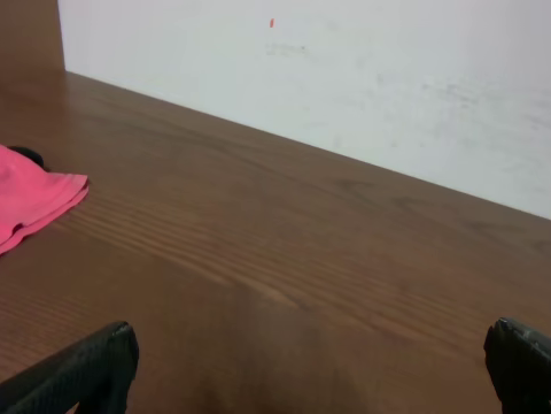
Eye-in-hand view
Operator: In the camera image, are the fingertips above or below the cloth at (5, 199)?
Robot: below
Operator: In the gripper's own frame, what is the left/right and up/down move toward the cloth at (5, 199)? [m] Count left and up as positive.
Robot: [0.286, -0.072]
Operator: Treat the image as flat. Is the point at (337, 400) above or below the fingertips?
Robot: below
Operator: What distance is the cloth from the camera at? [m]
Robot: 0.343
